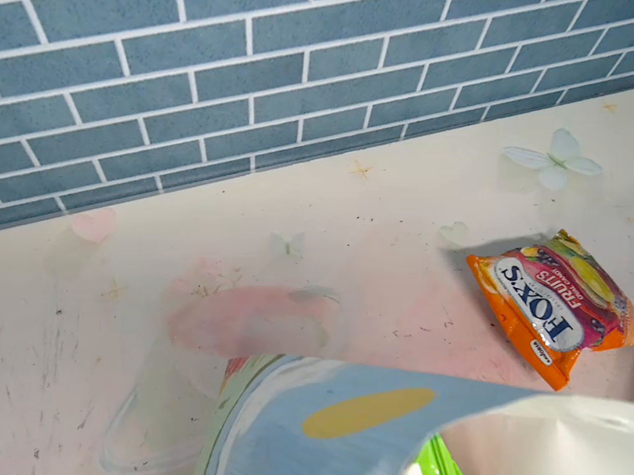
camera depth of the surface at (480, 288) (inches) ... 17
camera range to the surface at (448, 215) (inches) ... 21
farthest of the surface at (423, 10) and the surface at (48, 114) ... surface at (423, 10)
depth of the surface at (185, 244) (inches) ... 19
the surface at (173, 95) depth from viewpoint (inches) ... 18
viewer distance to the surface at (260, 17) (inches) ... 17
